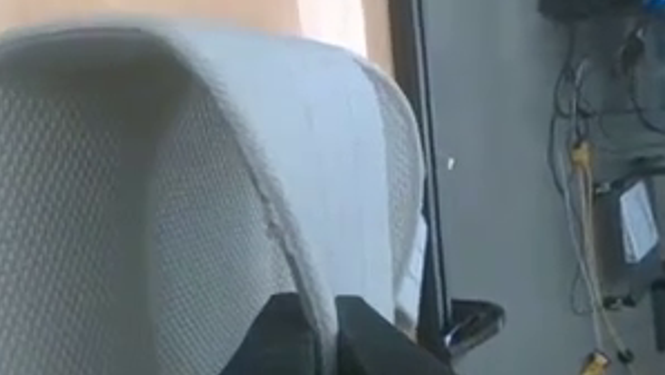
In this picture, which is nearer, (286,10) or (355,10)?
(286,10)

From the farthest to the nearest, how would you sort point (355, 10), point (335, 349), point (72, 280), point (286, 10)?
point (355, 10)
point (286, 10)
point (72, 280)
point (335, 349)

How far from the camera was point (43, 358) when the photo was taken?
0.12m

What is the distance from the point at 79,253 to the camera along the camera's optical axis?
12.2cm

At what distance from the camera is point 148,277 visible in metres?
0.13

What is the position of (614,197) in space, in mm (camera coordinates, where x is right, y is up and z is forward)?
(1240, -47, 3338)

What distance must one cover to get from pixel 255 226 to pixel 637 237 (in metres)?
3.56

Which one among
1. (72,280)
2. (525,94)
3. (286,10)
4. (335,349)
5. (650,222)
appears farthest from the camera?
(650,222)

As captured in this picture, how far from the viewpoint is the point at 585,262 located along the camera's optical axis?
10.794 ft

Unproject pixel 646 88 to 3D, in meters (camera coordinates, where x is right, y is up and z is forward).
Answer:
(1.365, 0.433, 3.330)

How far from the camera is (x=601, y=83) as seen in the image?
3353 mm

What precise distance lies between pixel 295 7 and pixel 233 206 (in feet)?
1.12

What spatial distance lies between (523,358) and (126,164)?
2840 mm

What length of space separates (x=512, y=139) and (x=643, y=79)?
0.93 m

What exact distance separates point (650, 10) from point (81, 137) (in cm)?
332.6

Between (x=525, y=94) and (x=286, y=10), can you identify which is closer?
(x=286, y=10)

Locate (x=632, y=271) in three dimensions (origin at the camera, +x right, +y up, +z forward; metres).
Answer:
(1.379, -0.391, 3.485)

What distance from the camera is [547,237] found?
3002 mm

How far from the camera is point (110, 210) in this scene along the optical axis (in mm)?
125

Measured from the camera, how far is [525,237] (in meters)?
2.84

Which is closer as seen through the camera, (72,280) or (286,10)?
(72,280)

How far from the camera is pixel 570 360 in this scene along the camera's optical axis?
312.5cm

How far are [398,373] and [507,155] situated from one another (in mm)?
2752
